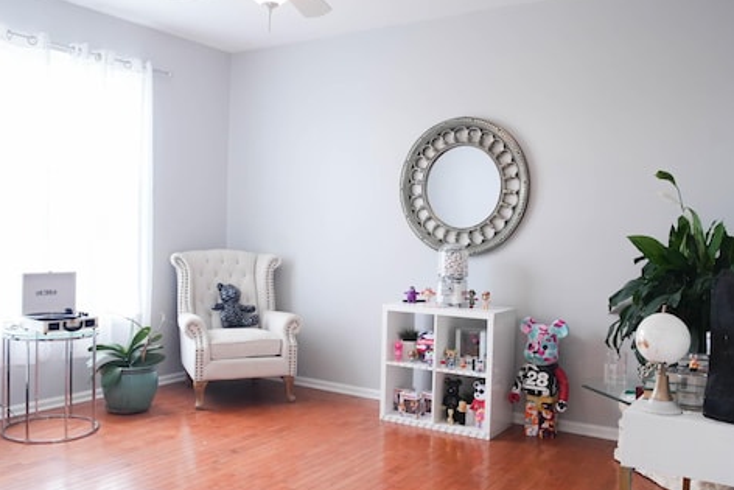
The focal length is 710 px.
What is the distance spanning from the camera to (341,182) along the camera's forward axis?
517 cm

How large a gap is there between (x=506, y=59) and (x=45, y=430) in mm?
3533

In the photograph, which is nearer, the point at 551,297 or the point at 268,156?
the point at 551,297

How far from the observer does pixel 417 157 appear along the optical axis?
4793 millimetres

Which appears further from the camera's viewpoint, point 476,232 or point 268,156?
point 268,156

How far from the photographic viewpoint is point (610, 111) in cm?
417

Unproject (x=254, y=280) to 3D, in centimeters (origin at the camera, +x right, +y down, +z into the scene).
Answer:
(-84, 27, 528)

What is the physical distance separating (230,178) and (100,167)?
1.29 meters

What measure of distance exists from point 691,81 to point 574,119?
0.65 m

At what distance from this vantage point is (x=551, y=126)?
4.36 metres

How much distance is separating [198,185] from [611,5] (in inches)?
124

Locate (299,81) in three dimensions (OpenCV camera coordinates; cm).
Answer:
(-51, -123, 537)

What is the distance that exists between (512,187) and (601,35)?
3.33 ft

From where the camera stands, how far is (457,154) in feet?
15.3

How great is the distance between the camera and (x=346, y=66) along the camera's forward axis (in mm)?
5152

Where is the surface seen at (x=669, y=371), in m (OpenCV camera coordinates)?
(0.97, 0.41, 2.32)

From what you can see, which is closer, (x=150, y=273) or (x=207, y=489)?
(x=207, y=489)

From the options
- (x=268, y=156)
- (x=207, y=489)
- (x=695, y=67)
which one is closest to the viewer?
(x=207, y=489)

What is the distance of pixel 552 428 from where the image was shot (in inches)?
163

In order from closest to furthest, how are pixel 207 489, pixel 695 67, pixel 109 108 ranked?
pixel 207 489
pixel 695 67
pixel 109 108

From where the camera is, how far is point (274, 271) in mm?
5460

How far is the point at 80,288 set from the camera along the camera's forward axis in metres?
4.48

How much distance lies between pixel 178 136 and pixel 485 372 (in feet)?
9.34
